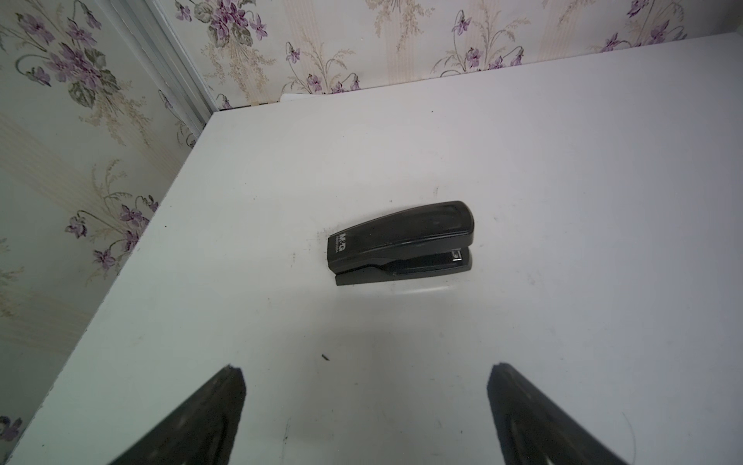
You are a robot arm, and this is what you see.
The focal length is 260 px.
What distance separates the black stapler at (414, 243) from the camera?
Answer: I'd estimate 6.7 in.
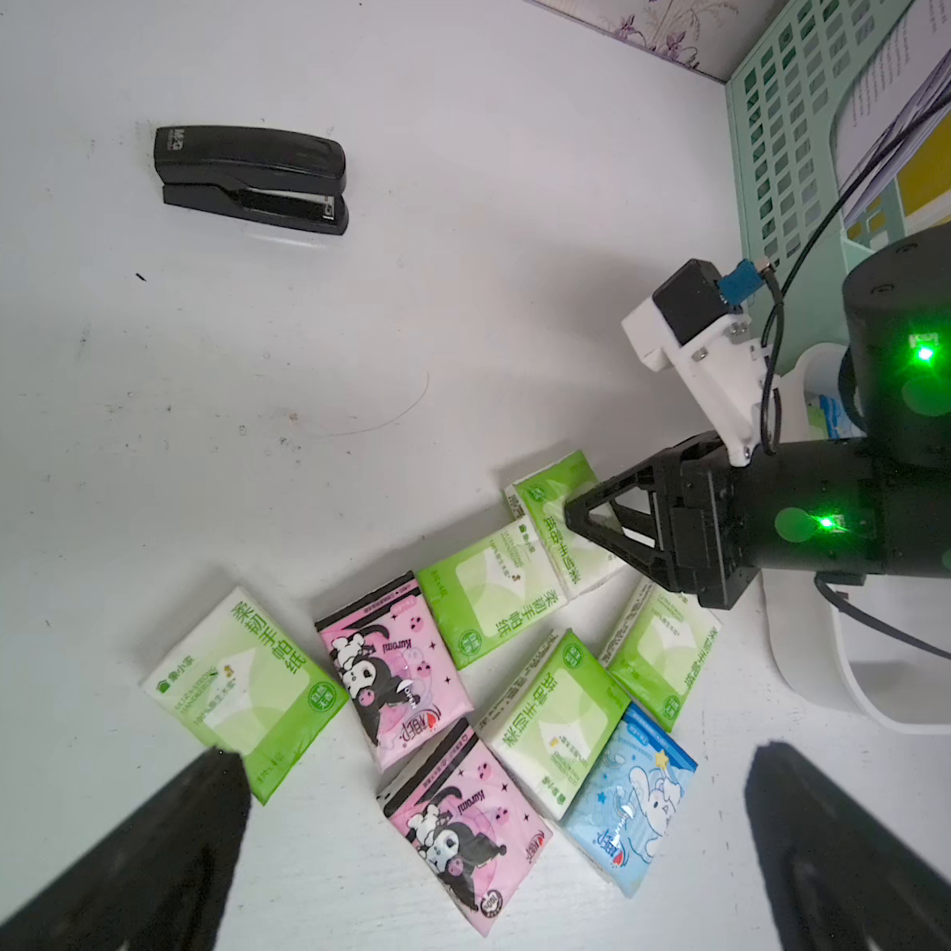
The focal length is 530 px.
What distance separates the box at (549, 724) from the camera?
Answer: I'd estimate 11.0 in.
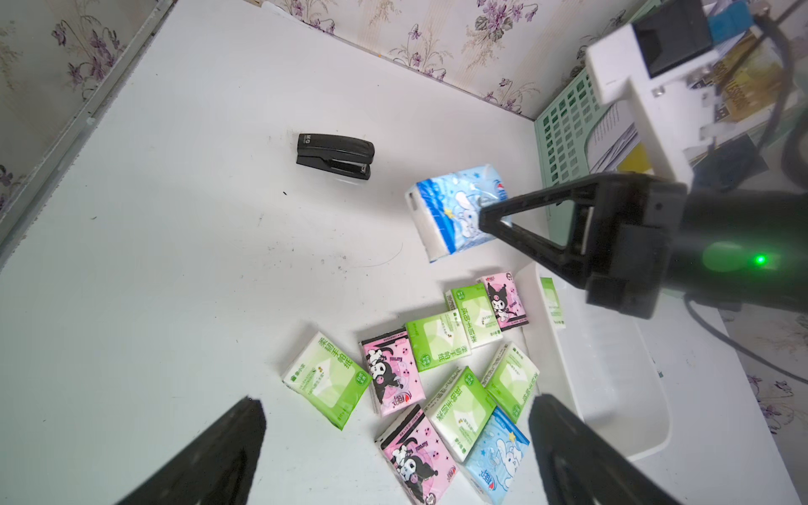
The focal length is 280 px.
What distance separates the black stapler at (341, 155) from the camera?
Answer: I'd estimate 14.9 in.
